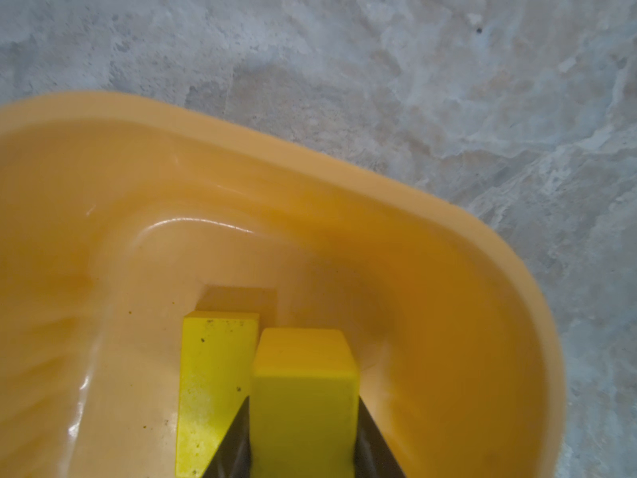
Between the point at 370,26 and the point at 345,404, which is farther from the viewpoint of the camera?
the point at 370,26

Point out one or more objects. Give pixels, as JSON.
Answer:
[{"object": "tub", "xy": [218, 126]}]

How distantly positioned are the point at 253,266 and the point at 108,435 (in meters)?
0.095

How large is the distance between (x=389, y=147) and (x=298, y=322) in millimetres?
90

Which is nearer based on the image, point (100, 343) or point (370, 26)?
point (100, 343)

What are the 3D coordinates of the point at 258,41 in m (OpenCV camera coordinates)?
(-0.029, -0.087, 0.129)

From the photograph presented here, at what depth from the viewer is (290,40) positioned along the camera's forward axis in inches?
5.13

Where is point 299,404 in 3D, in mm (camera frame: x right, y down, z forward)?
(-5, 41, 69)

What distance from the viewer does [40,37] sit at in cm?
11.6

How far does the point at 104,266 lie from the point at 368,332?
119mm

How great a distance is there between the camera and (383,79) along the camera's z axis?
0.135 metres

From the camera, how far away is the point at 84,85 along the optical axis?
0.387 feet

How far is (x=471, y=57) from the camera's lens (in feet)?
0.466

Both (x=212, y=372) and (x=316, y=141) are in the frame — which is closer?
(x=212, y=372)

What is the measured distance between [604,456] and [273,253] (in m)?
0.201

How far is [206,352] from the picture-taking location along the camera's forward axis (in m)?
0.100

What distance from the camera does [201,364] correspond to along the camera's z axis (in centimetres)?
10.0

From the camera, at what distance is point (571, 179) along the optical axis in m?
0.145
